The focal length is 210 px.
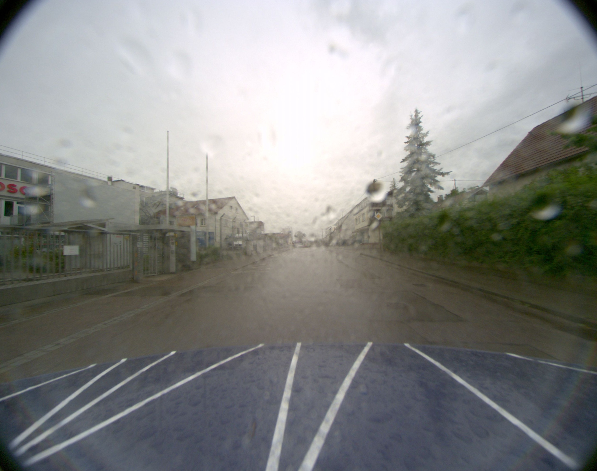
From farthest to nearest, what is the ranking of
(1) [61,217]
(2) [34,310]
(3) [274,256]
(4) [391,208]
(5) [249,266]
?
(4) [391,208] → (1) [61,217] → (3) [274,256] → (5) [249,266] → (2) [34,310]

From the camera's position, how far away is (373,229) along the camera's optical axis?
35.8m

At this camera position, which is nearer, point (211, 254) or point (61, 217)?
point (211, 254)

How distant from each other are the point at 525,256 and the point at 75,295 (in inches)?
547

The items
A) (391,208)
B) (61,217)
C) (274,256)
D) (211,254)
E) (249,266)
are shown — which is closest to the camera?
(249,266)

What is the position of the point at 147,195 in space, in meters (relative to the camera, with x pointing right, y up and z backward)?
(-30.13, 8.30, -41.46)

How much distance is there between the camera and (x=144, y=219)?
1680 inches

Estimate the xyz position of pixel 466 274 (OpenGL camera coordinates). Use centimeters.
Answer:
(632, -137, -793)

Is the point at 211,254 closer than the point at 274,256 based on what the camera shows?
Yes

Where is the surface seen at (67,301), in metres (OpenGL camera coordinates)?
(-7.49, -2.07, -6.76)

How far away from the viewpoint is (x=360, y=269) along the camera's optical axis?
10334 millimetres

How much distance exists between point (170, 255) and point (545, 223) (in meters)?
14.3

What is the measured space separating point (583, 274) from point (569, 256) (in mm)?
511

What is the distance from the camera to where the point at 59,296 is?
251 inches

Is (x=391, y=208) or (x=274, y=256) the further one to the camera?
(x=391, y=208)

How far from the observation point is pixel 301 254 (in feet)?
69.3

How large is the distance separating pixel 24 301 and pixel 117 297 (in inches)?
77.4

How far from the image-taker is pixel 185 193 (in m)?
51.9

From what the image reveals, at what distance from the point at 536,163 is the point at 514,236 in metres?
13.3

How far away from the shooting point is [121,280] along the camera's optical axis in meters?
8.46

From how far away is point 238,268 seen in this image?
12.2 m

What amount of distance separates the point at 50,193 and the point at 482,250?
45685 millimetres

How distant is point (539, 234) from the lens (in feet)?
18.8
